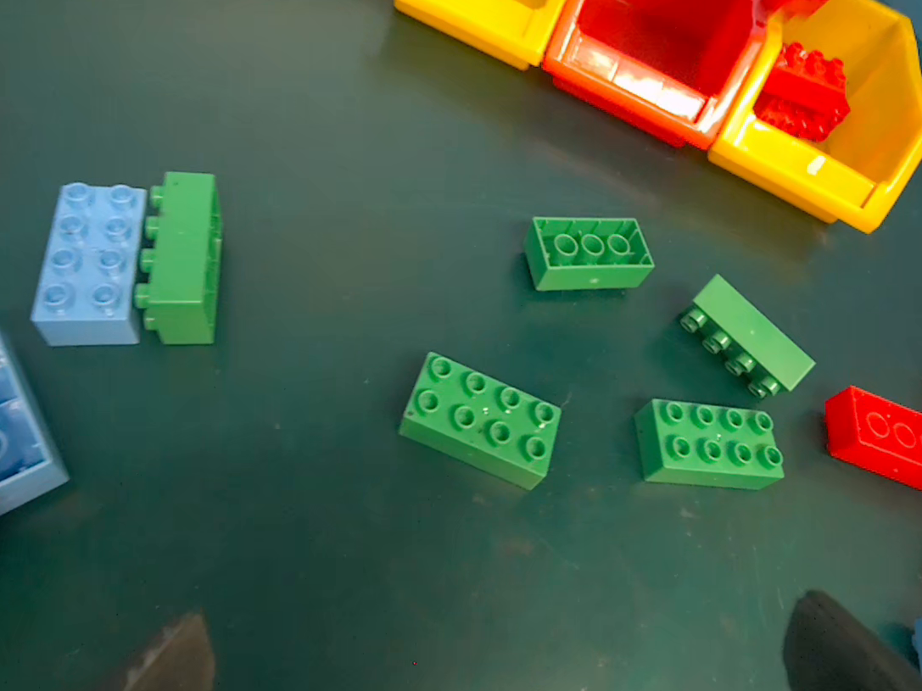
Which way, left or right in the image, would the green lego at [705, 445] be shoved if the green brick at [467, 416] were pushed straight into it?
Right

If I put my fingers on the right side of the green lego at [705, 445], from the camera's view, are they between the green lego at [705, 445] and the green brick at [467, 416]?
No

